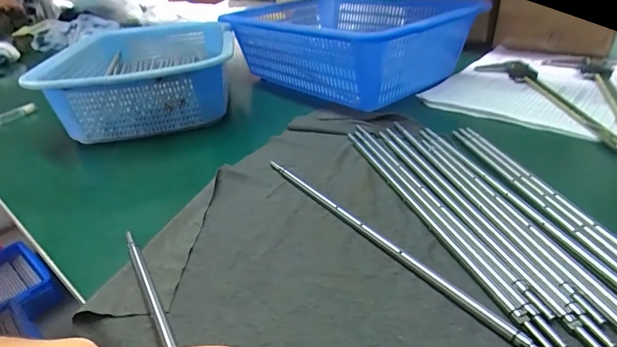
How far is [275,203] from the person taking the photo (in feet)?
1.076

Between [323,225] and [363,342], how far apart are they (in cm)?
10.7

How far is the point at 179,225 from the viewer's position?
30.3cm

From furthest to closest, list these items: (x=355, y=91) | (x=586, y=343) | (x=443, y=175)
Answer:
(x=355, y=91)
(x=443, y=175)
(x=586, y=343)

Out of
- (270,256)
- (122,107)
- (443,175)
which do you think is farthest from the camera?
(122,107)

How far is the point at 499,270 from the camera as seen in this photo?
23.3 centimetres

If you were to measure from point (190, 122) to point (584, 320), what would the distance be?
420mm

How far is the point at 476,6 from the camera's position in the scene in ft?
1.500

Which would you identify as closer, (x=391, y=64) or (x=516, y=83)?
(x=391, y=64)

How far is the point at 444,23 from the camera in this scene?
428 mm

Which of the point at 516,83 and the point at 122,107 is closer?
the point at 122,107

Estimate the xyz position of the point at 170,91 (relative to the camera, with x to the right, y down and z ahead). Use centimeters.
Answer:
(-15.8, -9.4, 41.7)

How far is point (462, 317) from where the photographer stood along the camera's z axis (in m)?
0.215

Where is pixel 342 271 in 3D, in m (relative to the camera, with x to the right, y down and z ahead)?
(0.023, 0.068, 0.253)

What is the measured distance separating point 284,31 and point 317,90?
93 millimetres

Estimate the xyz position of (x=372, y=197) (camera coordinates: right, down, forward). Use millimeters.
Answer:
(57, 22, 321)

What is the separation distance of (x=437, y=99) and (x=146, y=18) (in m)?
0.817

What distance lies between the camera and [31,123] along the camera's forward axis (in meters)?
0.538

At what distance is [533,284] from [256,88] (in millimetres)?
511

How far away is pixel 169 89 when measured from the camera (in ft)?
1.359

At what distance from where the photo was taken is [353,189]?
336 mm

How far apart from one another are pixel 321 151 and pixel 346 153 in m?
0.030

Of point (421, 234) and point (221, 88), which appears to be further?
point (221, 88)
